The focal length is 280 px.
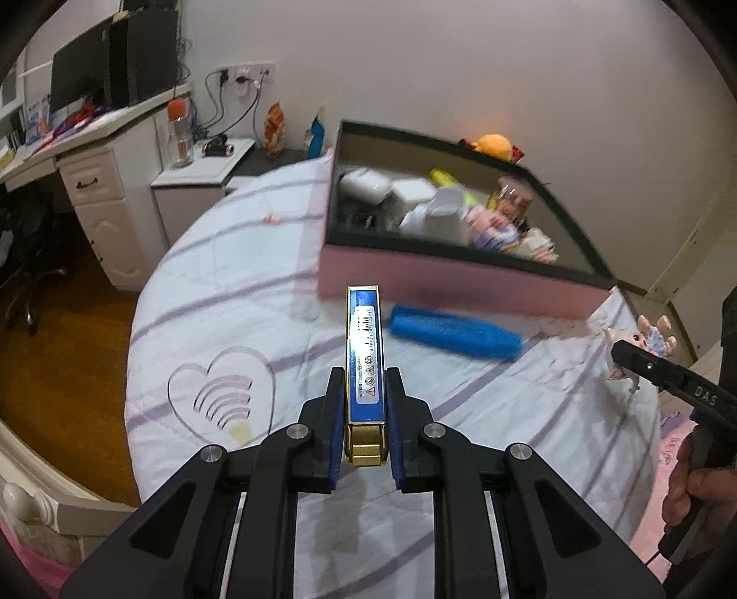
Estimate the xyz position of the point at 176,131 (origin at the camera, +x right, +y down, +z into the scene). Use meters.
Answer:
(-0.627, -0.583, 0.680)

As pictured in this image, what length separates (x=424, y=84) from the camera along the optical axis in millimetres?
840

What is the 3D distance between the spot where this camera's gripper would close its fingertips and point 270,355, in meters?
0.060

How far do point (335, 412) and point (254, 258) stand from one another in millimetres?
152

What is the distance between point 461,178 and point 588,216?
1.575 meters

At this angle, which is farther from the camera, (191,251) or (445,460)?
(191,251)

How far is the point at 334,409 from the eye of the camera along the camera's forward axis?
8.9cm

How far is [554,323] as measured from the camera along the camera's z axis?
223mm

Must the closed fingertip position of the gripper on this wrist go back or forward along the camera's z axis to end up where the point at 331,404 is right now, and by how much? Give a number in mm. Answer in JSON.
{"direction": "back", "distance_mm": 39}

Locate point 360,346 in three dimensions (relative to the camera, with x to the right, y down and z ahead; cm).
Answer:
(0.0, 1.8, 11.7)

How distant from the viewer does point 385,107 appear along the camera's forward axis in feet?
3.046

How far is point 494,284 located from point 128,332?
1.200 m

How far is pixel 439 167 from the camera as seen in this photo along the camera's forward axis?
0.342 meters

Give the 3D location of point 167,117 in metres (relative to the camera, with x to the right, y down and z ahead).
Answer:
(-0.664, -0.635, 0.647)

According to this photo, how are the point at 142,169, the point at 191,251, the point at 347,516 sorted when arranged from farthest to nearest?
the point at 142,169, the point at 191,251, the point at 347,516

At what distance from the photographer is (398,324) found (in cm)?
18.0

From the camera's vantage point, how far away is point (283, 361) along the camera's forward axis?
15.7 centimetres

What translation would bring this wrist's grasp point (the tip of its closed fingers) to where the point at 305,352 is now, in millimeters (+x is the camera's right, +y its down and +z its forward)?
(-33, -6, 34)

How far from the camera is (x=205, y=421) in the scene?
0.409ft

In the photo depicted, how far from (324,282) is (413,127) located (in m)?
1.100

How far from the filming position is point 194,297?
171mm

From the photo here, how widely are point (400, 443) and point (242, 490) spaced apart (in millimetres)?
48

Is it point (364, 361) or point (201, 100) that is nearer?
point (364, 361)

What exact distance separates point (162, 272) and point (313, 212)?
0.144 metres

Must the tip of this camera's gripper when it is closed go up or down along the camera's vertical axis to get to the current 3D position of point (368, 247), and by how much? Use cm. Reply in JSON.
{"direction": "up", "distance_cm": 6.7}

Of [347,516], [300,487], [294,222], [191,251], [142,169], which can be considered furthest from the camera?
[142,169]
